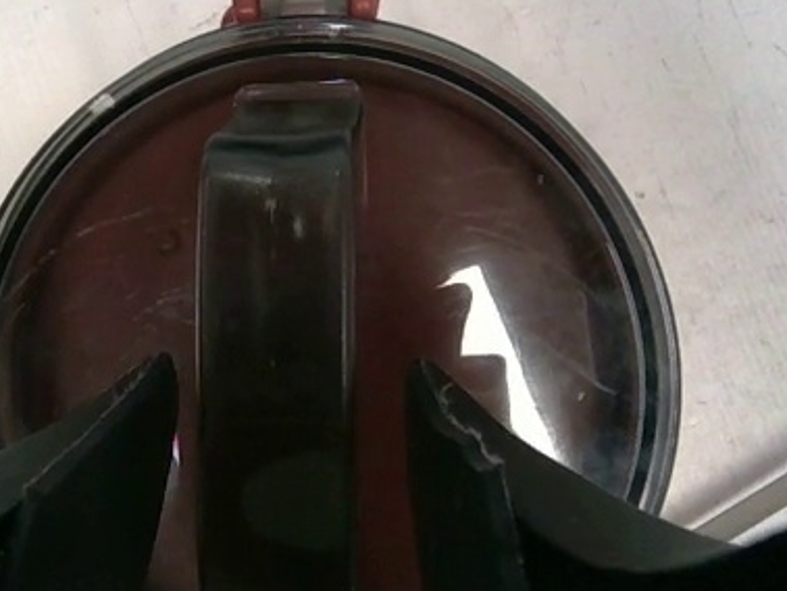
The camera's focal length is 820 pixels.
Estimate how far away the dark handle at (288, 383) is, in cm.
12.8
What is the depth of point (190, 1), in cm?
32.4
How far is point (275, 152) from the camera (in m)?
0.131
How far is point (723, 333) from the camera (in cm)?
29.1
